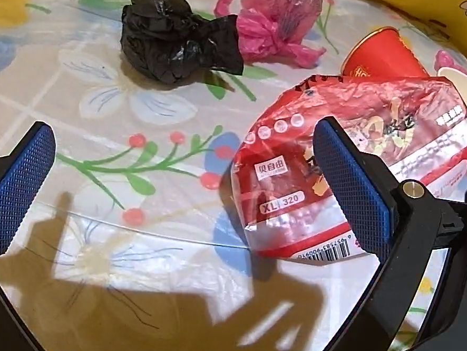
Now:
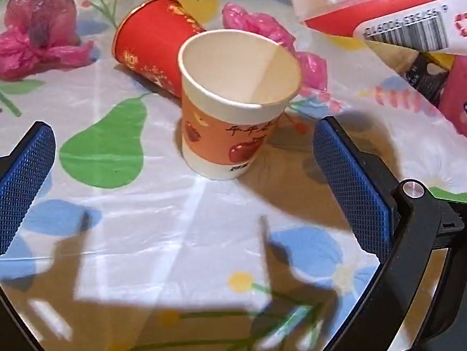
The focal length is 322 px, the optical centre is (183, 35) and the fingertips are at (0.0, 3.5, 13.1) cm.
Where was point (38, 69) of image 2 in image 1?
[267, 59]
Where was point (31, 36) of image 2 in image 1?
[281, 26]
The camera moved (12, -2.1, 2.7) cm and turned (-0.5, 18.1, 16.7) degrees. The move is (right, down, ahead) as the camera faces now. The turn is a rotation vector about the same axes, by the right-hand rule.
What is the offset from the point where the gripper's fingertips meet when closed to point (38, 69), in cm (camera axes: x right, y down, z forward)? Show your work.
Same point in image 1: (267, 59)
Lens distortion: too large to triangulate
Depth ≈ 27.7 cm
Right of the camera ≈ -13.6 cm
Down from the camera ≈ 3.1 cm
Offset = (right, down, depth) − fingertips = (-13.6, 3.1, 27.7) − (0.0, 3.5, 13.1) = (-13.6, -0.4, 14.6) cm
If I closed now, would that point be between the fingertips? no
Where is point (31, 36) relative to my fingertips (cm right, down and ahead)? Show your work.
Same point in image 1: (281, 26)
Lens distortion: too large to triangulate
Depth ≈ 25.3 cm
Right of the camera ≈ -13.0 cm
Down from the camera ≈ 0.0 cm
Offset = (right, down, depth) − fingertips = (-13.0, 0.0, 25.3) − (0.0, 3.5, 13.1) = (-13.0, -3.5, 12.2) cm
If I closed now, would that point be between the fingertips? no
